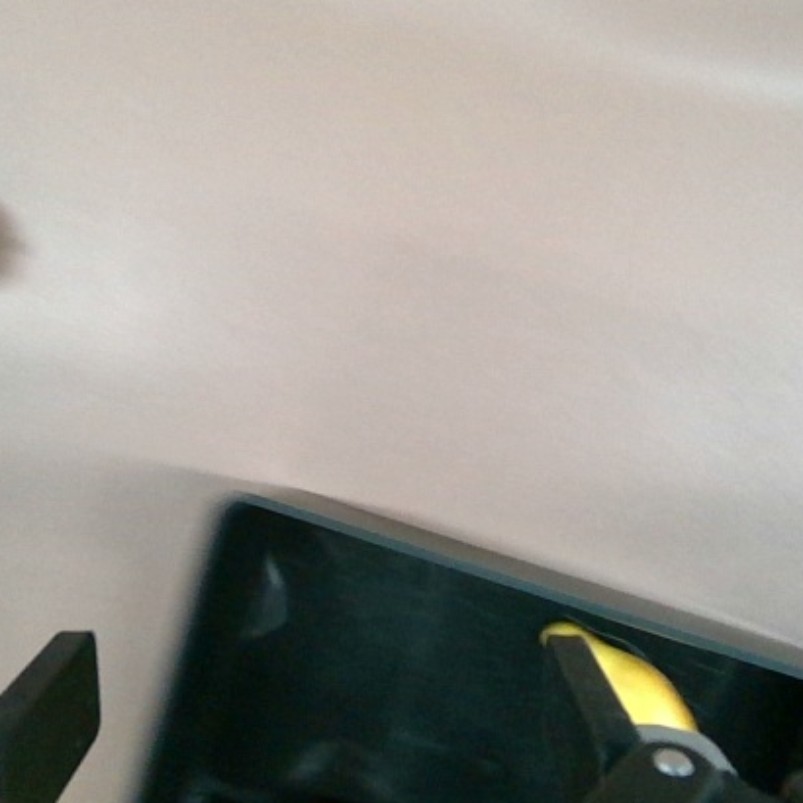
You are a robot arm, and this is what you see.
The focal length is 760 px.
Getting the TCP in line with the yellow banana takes fifteen centimetres to the right and eleven centimetres down.
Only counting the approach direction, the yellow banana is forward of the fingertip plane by nineteen centimetres.
